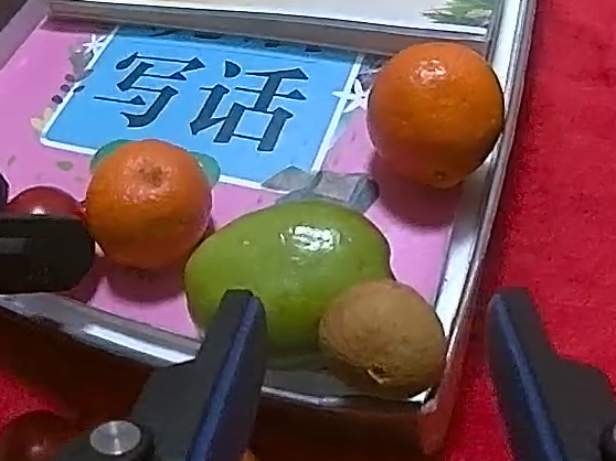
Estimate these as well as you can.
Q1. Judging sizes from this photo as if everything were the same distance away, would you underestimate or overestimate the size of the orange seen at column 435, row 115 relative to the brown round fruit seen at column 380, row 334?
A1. underestimate

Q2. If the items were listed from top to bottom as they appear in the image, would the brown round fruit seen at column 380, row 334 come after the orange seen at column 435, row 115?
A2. yes

